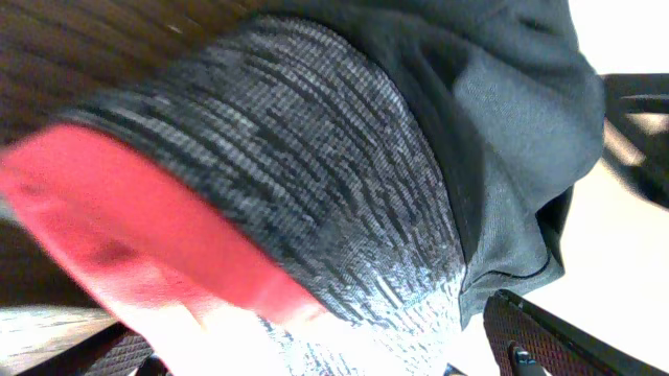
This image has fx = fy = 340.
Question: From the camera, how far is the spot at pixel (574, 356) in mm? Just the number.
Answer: 61

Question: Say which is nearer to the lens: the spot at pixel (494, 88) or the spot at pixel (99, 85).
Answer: spot at pixel (99, 85)

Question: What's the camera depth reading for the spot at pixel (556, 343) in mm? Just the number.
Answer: 65

